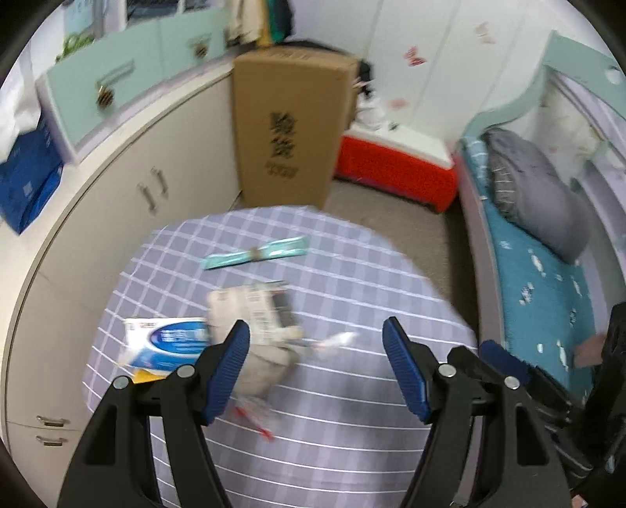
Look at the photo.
**Estimate the distance that separates pixel (331,209) and pixel (320,249). In centimeters, please.**
102.2 cm

**What depth would a depth sensor at the camera report for pixel (373,142) (centimeters)?**
118.2 cm

**Report the depth value at pixel (180,220). In centimeters, please.**
75.2 cm

**Tell me the distance from the viewpoint to pixel (144,354). In centimeters, please.**
22.6 cm

